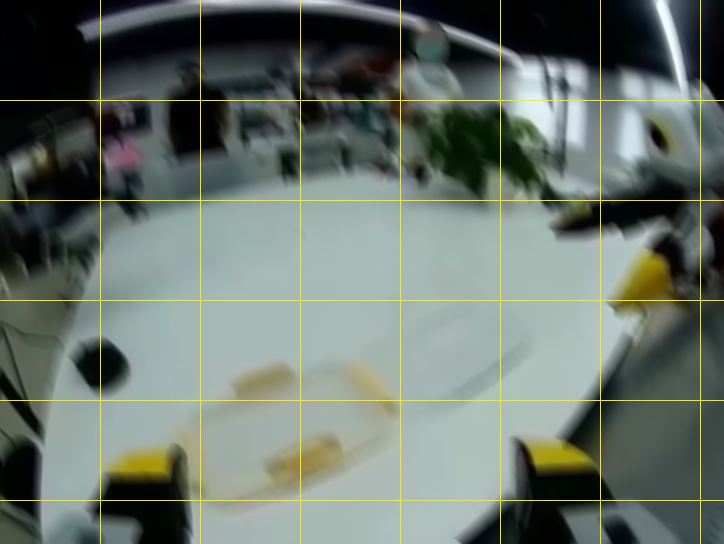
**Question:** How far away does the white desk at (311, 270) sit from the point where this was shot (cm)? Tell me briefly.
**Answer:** About 53.4 centimeters from the camera.

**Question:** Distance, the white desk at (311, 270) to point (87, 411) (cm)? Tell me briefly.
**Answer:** 40.4 centimeters

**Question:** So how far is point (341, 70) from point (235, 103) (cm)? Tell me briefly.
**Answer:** I get 182.6 centimeters.

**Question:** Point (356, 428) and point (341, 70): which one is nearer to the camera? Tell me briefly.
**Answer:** It's point (356, 428).

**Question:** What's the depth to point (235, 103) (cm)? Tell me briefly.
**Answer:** Maybe 405.4 centimeters.

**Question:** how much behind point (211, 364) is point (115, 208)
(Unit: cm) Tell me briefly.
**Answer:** That's about 168.7 centimeters.

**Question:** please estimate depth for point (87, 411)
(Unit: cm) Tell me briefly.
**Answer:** The depth is 24.3 centimeters.

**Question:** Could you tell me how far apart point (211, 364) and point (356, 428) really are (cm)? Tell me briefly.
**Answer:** About 18.7 centimeters apart.

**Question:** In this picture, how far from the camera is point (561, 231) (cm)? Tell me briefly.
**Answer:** 26.4 centimeters from the camera.

